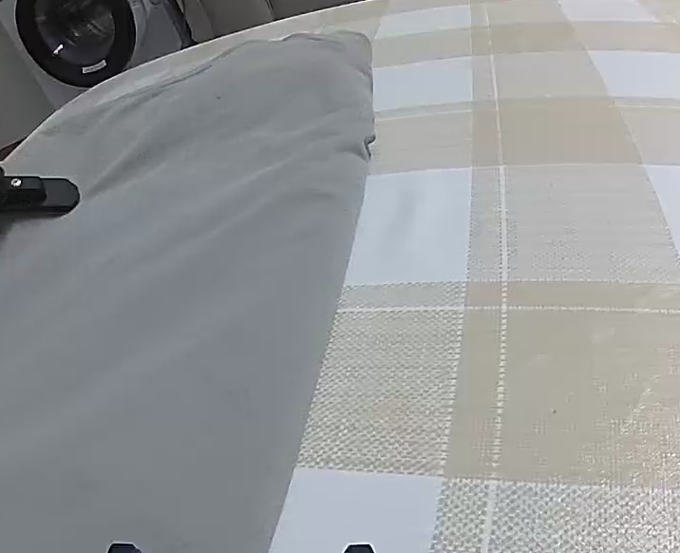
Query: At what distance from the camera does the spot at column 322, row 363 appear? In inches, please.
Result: 6.7 in.
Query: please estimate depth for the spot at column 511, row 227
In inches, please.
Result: 7.8 in.
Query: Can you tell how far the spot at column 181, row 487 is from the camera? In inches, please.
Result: 5.6 in.
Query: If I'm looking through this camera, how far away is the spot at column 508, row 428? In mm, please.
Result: 137 mm.
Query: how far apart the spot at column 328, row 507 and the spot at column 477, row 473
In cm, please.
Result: 3.7 cm.
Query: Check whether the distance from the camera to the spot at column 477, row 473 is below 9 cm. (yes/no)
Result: No.
